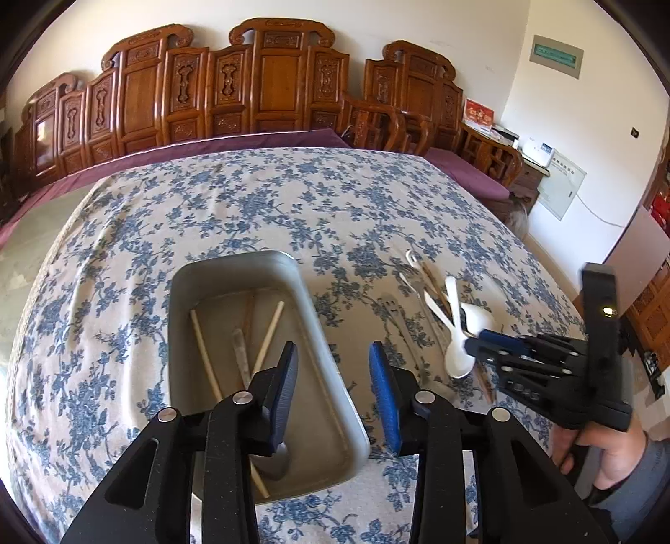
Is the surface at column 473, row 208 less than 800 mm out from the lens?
Yes.
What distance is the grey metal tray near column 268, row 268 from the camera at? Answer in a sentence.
From the lens, the grey metal tray near column 268, row 268 is about 257 mm away.
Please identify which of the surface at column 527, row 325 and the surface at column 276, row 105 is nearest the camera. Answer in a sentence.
Of the surface at column 276, row 105 and the surface at column 527, row 325, the one nearer the lens is the surface at column 527, row 325.
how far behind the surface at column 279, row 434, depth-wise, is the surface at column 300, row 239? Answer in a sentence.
Compared with the surface at column 279, row 434, the surface at column 300, row 239 is farther from the lens by 277 mm.
